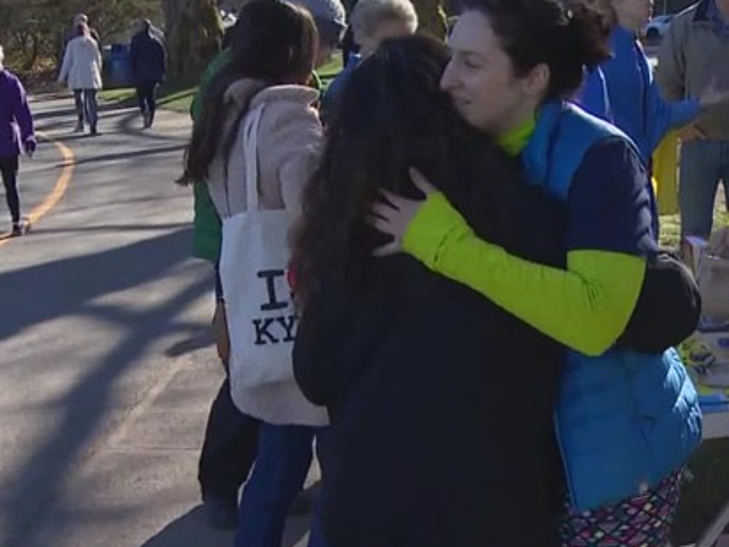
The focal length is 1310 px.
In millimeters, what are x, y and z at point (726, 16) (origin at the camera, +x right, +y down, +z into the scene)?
(1755, -1246, 6318)

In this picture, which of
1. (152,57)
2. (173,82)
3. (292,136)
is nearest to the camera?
(292,136)

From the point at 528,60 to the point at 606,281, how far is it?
16.0 inches

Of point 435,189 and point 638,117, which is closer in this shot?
point 435,189

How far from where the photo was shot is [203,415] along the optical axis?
6.02 metres

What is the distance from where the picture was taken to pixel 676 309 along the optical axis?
229cm

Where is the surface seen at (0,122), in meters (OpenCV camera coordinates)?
(-2.85, -1.18, 10.40)

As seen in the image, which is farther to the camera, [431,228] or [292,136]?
[292,136]

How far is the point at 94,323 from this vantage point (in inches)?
307

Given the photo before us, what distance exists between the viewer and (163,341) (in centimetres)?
737

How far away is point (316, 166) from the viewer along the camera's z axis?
2.34 m

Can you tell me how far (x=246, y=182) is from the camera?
11.5 ft

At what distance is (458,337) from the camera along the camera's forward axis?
86.6 inches

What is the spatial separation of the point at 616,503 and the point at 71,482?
3299 mm

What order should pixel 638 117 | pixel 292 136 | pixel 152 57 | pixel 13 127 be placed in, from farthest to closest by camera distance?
pixel 152 57
pixel 13 127
pixel 638 117
pixel 292 136

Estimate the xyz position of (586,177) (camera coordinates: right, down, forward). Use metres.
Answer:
(0.38, -0.16, 2.21)

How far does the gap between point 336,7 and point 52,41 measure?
3513 centimetres

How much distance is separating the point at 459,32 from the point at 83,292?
22.0 feet

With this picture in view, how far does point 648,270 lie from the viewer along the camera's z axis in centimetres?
227

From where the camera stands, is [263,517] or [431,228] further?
[263,517]

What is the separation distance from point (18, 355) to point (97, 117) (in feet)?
51.5

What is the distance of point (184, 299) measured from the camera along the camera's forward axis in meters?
8.43

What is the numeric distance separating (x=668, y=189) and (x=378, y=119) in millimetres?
4524
